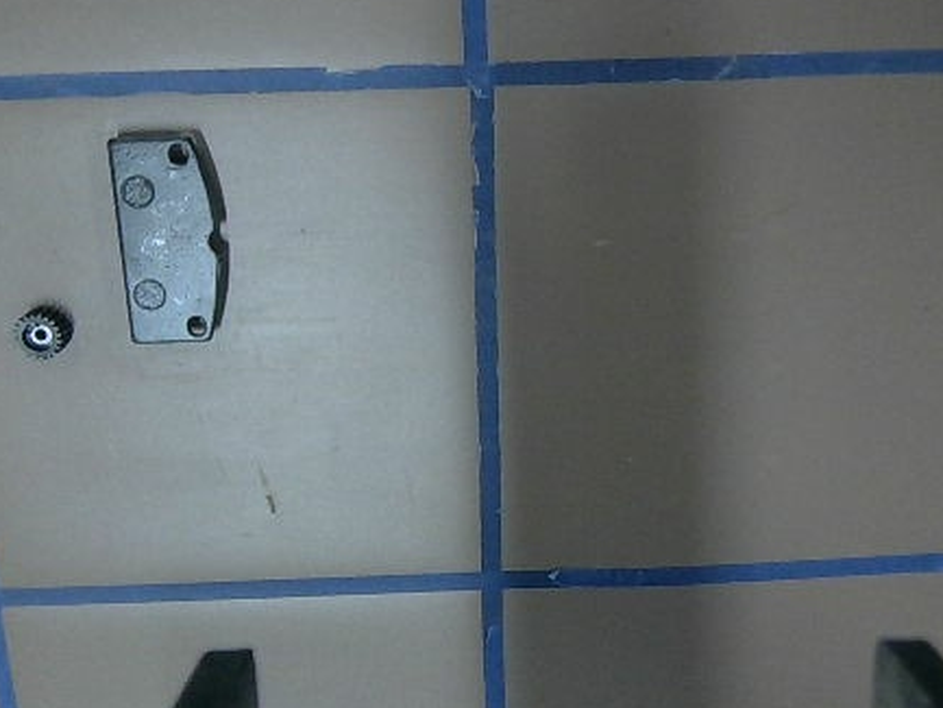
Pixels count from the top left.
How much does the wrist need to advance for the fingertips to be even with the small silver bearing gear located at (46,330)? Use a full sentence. In the gripper's forward direction, the gap from the tips to the small silver bearing gear located at (46,330) measures 11.1 inches.
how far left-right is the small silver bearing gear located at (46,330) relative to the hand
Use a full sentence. Relative to the jaws, the side-to-side position of the small silver bearing gear located at (46,330) is 7.9 inches to the left.
